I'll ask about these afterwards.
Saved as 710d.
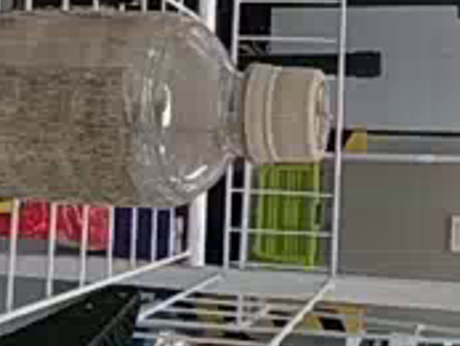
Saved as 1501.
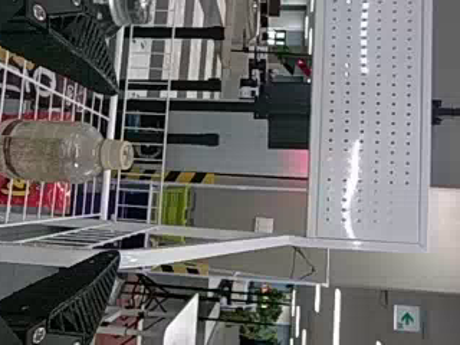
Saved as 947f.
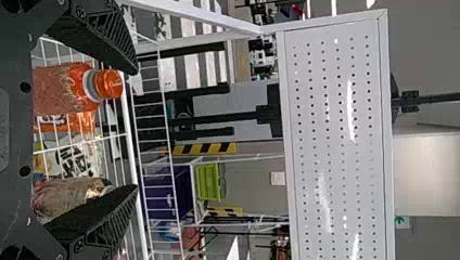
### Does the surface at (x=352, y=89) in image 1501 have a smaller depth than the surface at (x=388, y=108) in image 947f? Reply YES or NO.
NO

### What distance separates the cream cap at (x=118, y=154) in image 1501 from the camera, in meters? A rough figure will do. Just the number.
0.3

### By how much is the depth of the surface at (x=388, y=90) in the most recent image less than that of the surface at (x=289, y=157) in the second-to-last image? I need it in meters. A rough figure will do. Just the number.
1.8

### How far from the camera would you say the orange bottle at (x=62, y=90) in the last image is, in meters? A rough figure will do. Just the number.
0.3

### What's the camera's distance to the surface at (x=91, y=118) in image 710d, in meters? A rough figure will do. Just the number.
0.2

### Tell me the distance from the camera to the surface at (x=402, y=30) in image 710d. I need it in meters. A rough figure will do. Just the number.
2.0

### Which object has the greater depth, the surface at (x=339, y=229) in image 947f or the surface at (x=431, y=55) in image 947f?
surface at (x=431, y=55) in image 947f

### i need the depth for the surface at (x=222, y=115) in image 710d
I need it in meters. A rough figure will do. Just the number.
0.2

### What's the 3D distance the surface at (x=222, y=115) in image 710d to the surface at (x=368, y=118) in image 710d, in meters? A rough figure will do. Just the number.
1.9

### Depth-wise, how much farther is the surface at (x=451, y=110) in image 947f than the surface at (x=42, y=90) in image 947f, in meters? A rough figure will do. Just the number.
1.7

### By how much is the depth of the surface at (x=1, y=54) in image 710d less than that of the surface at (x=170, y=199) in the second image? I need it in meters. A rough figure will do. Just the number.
1.7

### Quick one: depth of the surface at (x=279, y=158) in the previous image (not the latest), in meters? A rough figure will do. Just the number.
2.2

